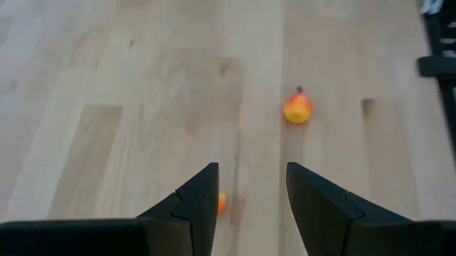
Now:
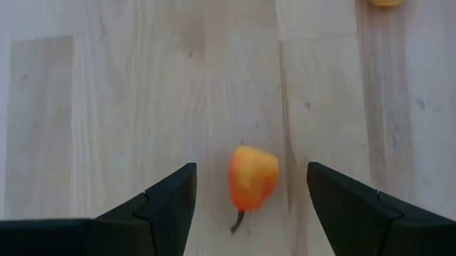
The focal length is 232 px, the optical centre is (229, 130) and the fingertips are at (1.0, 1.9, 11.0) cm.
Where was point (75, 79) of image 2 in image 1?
[118, 133]
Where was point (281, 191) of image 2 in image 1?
[227, 215]
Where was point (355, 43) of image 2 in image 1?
[278, 138]
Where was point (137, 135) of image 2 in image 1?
[148, 176]
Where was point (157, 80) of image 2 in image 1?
[166, 144]
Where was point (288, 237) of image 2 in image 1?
[226, 245]
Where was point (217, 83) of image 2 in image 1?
[200, 151]
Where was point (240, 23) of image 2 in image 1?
[218, 119]
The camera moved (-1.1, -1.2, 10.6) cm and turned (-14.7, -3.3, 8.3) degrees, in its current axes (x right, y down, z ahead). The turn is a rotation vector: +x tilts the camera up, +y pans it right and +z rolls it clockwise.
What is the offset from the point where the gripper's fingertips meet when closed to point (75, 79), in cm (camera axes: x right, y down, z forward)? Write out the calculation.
Match in image 1: (118, 133)
Lens distortion: small
With the camera's turn undone = (118, 133) rotated by (14.7, 3.3, -8.3) degrees = (129, 89)
Shift in x = 129 - 75 = 54 px
Pixels from centre = 129 - 229 = -100 px
Depth = (focal length * move right - pixels from centre * move ahead) / shift = (232 * (-1.1) - (-100) * 10.6) / 54 = (-255.2 - (-1060)) / 54 = 804.8 / 54 = 14.9 cm
Right of the camera = (x - centre x) * depth / focal length = (75 - 229) * 14.9 / 232 = -9.9 cm
Down from the camera = (y - centre y) * depth / focal length = (79 - 130) * 14.9 / 232 = -3.3 cm
Offset = (right, down, depth) - fingertips = (-9.9, -3.3, 14.9) - (1.0, 1.9, 11.0) = (-10.9, -5.2, 3.9) cm
Would the fingertips close on that exact spot? no
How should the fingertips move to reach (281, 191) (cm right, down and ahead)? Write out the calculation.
Match in image 1: (227, 215)
Lens distortion: small
With the camera's turn undone = (227, 215) rotated by (14.7, 3.3, -8.3) degrees = (248, 151)
Shift in y = 151 - 191 = -40 px
Pixels from centre = 151 - 130 = 21 px
Depth = (focal length * move down - pixels from centre * move ahead) / shift = (232 * (-1.2) - 21 * 10.6) / (-40) = (-278.4 - 222.6) / (-40) = -501 / (-40) = 12.5 cm
Right of the camera = (x - centre x) * depth / focal length = (281 - 229) * 12.5 / 232 = 2.8 cm
Down from the camera = (y - centre y) * depth / focal length = (191 - 130) * 12.5 / 232 = 3.3 cm
Offset = (right, down, depth) - fingertips = (2.8, 3.3, 12.5) - (1.0, 1.9, 11.0) = (1.8, 1.4, 1.5) cm
Would the fingertips close on that exact spot? no
